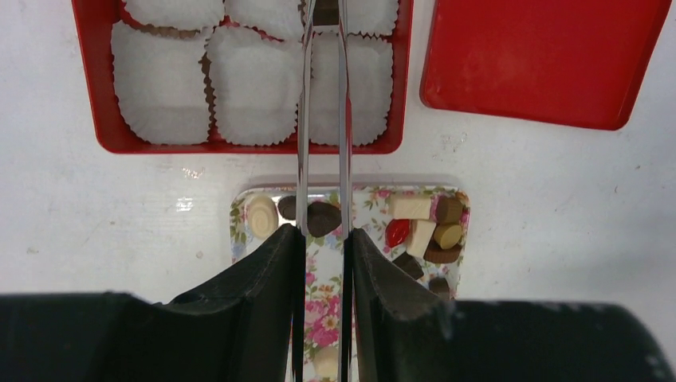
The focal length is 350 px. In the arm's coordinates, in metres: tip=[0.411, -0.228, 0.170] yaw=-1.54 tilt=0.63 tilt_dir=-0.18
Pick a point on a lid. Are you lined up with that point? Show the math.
Lid: pixel (538, 60)
Going straight down, the gripper lands at: (304, 167)
Gap right in the image ≈ 0.202 m
Gap up in the image ≈ 0.092 m
Image right, in the arm's axes = (cos(yaw), sin(yaw)) = (cos(-1.54), sin(-1.54)) = (0.031, -1.000)
Image up, in the arm's axes = (-sin(yaw), cos(yaw)) = (1.000, 0.031)
Move = gap right × image right + gap up × image up = 0.202 × (0.031, -1.000) + 0.092 × (1.000, 0.031) = (0.098, -0.199) m
Target = tip + move = (0.411, -0.228) + (0.098, -0.199) = (0.509, -0.427) m
Length of the move = √(0.098² + (-0.199)²) = 0.222 m
Lined up (within 0.02 m)? 0.222 ≥ 0.02, so no
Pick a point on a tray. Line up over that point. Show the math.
Tray: pixel (371, 218)
Going straight down, the gripper lands at: (304, 167)
Gap right in the image ≈ 0.061 m
Gap up in the image ≈ -0.049 m
Image right, in the arm's axes = (cos(yaw), sin(yaw)) = (cos(-1.54), sin(-1.54)) = (0.031, -1.000)
Image up, in the arm's axes = (-sin(yaw), cos(yaw)) = (1.000, 0.031)
Move = gap right × image right + gap up × image up = 0.061 × (0.031, -1.000) + (-0.049) × (1.000, 0.031) = (-0.047, -0.063) m
Target = tip + move = (0.411, -0.228) + (-0.047, -0.063) = (0.364, -0.291) m
Length of the move = √((-0.047)² + (-0.063)²) = 0.079 m
Already lined up (within 0.02 m)? 0.079 ≥ 0.02, so no
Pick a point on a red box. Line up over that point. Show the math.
Red box: pixel (111, 134)
Going straight down, the gripper lands at: (304, 167)
Gap right in the image ≈ -0.129 m
Gap up in the image ≈ 0.033 m
Image right, in the arm's axes = (cos(yaw), sin(yaw)) = (cos(-1.54), sin(-1.54)) = (0.031, -1.000)
Image up, in the arm's axes = (-sin(yaw), cos(yaw)) = (1.000, 0.031)
Move = gap right × image right + gap up × image up = -0.129 × (0.031, -1.000) + 0.033 × (1.000, 0.031) = (0.029, 0.130) m
Target = tip + move = (0.411, -0.228) + (0.029, 0.130) = (0.440, -0.098) m
Length of the move = √(0.029² + 0.130²) = 0.133 m
Already lined up (within 0.02 m)? 0.133 ≥ 0.02, so no
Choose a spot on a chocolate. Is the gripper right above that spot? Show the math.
Chocolate: pixel (406, 259)
Going straight down, the gripper lands at: (304, 167)
Gap right in the image ≈ 0.094 m
Gap up in the image ≈ -0.088 m
Image right, in the arm's axes = (cos(yaw), sin(yaw)) = (cos(-1.54), sin(-1.54)) = (0.031, -1.000)
Image up, in the arm's axes = (-sin(yaw), cos(yaw)) = (1.000, 0.031)
Move = gap right × image right + gap up × image up = 0.094 × (0.031, -1.000) + (-0.088) × (1.000, 0.031) = (-0.085, -0.097) m
Target = tip + move = (0.411, -0.228) + (-0.085, -0.097) = (0.326, -0.325) m
Length of the move = √((-0.085)² + (-0.097)²) = 0.129 m
Lined up (within 0.02 m)? 0.129 ≥ 0.02, so no
